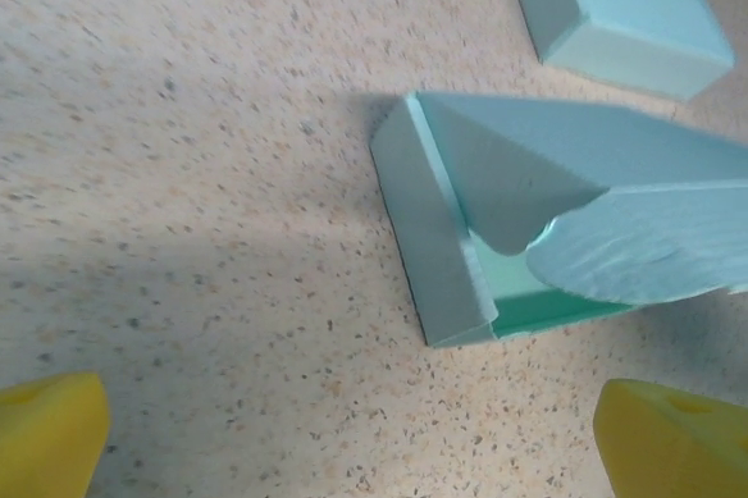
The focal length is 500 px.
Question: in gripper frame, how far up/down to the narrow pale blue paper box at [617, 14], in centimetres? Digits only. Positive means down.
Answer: -4.6

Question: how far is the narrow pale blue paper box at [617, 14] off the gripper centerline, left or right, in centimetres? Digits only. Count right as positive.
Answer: +17.1

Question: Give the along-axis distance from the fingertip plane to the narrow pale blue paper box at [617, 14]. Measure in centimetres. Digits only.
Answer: 28.1

